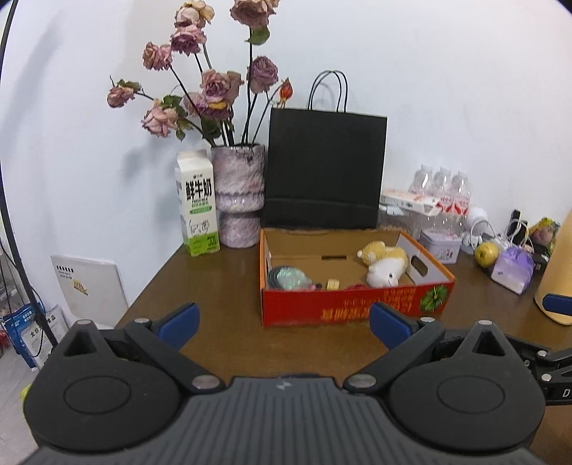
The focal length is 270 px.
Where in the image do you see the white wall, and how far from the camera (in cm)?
(447, 89), 54.0 cm

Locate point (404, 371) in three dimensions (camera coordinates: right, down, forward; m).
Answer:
(0.034, 0.038, 0.064)

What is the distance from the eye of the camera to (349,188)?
0.56 metres

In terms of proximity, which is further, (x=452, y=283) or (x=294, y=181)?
(x=294, y=181)

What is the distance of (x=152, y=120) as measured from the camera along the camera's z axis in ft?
1.34

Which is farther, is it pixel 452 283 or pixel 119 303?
pixel 119 303

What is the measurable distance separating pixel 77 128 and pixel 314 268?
2.878ft

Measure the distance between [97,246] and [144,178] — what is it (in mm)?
360

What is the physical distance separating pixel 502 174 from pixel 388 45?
0.52 m

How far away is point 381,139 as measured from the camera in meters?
0.51

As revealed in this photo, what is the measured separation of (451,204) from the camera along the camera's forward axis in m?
0.62

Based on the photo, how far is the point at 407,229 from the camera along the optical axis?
1.978ft

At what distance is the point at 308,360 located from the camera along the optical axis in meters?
0.33

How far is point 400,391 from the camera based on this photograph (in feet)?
0.17

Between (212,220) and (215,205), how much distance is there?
0.03 m

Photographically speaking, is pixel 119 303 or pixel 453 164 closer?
pixel 453 164

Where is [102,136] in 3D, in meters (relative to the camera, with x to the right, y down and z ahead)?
(-0.574, -0.320, 0.649)

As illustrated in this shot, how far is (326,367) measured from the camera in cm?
31.8
